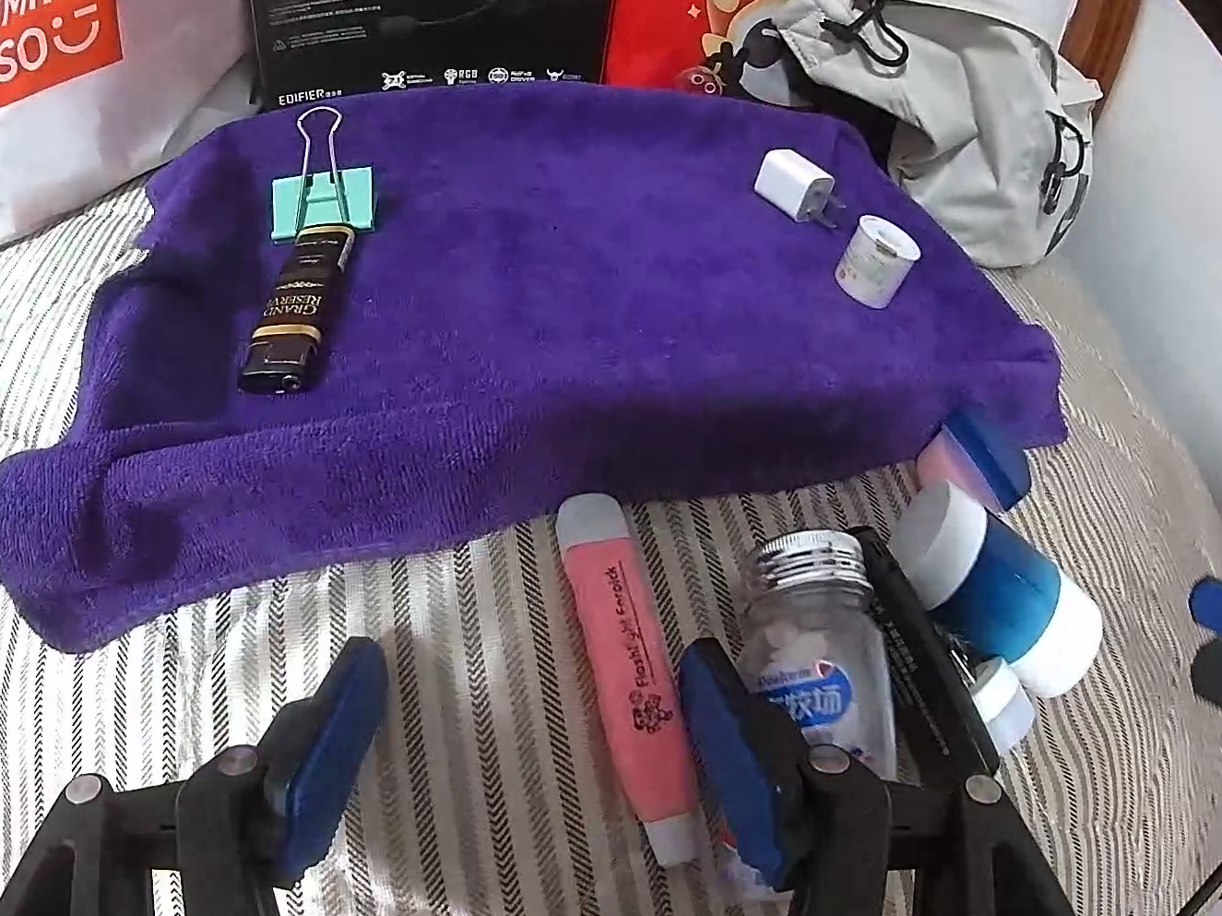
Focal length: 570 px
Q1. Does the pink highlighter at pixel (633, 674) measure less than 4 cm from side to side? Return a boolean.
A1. True

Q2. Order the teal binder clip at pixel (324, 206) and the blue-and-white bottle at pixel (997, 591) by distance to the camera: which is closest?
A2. The blue-and-white bottle.

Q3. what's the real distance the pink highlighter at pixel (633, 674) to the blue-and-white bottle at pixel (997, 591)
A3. 10.2 cm.

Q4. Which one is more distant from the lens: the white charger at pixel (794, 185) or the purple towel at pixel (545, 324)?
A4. The white charger.

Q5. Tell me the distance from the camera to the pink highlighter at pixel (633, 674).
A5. 11.6 cm.

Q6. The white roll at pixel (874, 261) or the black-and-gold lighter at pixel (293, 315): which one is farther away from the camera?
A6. The white roll.

